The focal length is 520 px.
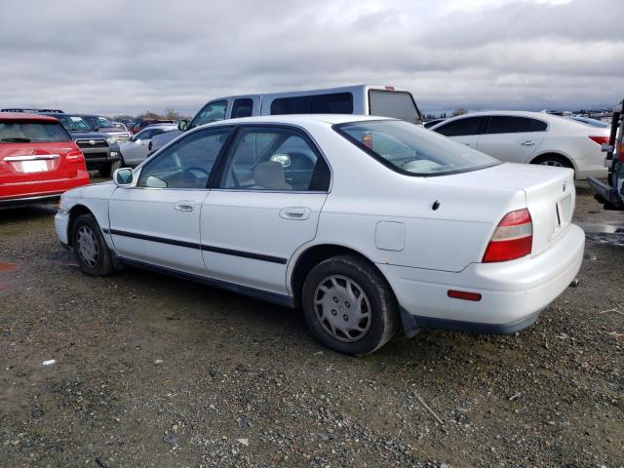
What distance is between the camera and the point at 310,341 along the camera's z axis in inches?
144

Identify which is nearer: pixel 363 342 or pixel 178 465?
pixel 178 465

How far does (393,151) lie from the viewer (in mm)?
3357

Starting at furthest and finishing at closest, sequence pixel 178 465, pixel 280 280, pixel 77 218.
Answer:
pixel 77 218 > pixel 280 280 > pixel 178 465

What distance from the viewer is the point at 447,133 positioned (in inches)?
404

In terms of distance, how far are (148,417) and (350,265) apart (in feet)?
4.62

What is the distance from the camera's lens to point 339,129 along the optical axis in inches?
137

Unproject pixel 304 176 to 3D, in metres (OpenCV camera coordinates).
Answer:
(-0.05, -0.38, 3.46)

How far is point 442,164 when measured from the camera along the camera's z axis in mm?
3389

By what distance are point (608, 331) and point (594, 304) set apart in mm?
518

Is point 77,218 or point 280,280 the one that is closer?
point 280,280

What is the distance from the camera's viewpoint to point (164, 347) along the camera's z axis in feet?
11.9

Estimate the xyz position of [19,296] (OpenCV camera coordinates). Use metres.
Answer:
(-2.66, 0.57, 4.72)

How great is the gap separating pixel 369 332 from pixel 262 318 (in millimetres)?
1163

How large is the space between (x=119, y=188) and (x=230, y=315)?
1.63 m

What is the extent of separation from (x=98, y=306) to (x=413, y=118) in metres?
6.59

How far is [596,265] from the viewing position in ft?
16.8

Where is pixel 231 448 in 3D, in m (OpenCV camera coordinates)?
(-0.39, 1.05, 2.54)

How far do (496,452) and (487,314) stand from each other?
2.24 ft

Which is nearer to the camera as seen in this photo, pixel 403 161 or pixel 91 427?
pixel 91 427

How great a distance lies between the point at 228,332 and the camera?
3.83 metres

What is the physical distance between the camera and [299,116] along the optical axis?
3.86 meters

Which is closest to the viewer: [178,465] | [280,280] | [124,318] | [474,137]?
[178,465]
